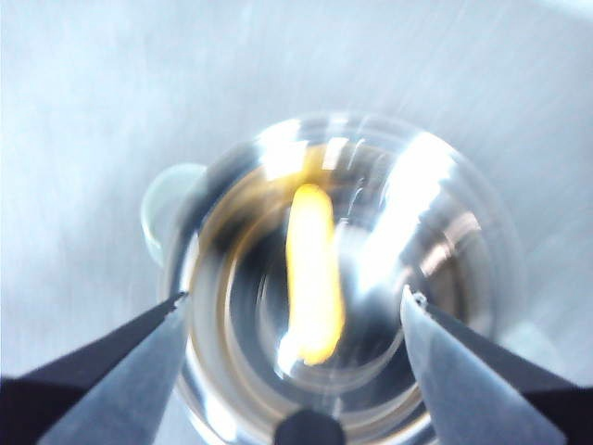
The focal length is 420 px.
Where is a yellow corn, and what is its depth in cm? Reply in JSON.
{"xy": [313, 274], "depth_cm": 32.7}
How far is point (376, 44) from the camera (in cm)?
47.5
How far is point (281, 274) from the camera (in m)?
0.371
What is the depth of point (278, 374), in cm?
33.4
